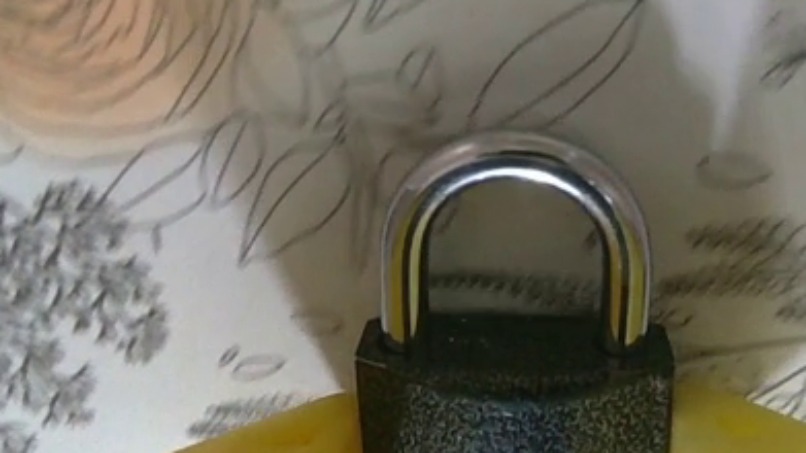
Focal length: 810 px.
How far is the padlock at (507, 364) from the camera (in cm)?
8.2
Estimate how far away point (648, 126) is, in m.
0.079
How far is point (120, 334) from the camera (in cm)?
9.2
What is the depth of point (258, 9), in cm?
7.6
